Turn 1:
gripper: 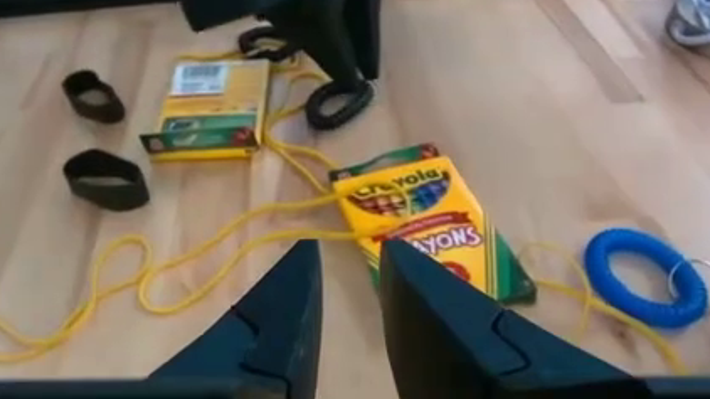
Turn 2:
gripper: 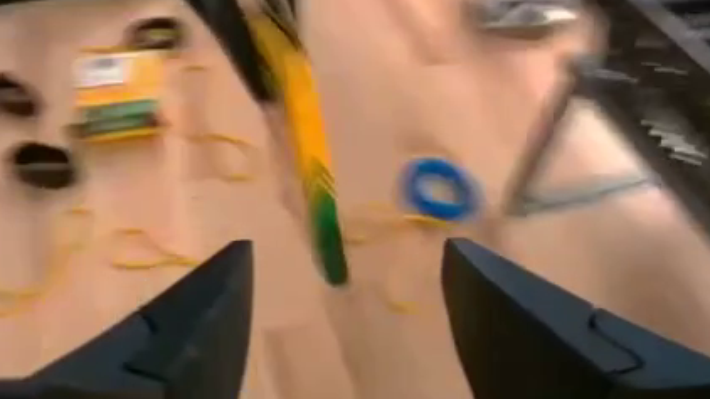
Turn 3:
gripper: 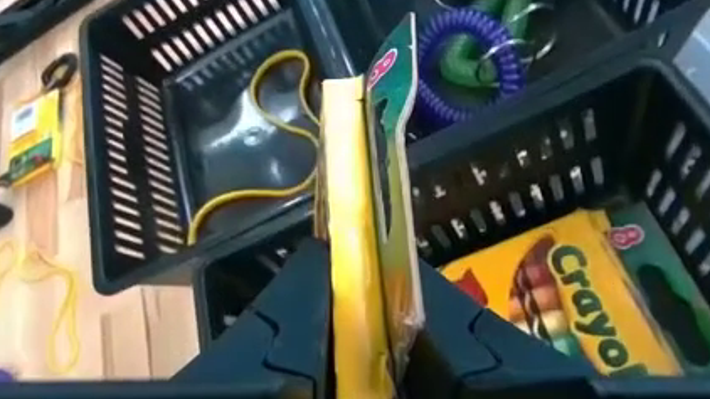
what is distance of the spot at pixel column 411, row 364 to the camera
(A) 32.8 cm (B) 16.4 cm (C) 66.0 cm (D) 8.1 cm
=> D
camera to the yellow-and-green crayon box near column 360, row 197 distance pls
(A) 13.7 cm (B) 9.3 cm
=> B
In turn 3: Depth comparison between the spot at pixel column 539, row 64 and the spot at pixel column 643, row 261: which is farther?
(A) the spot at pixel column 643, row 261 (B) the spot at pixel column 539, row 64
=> B
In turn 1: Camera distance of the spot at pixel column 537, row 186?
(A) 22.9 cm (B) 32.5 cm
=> B
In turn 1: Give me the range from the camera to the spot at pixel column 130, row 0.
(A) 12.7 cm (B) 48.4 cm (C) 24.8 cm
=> B
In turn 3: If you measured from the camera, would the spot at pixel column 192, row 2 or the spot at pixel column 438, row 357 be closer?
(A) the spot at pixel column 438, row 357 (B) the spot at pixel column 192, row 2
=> A
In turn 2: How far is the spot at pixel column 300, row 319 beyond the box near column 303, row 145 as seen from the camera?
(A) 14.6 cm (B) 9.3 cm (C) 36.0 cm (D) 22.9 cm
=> A
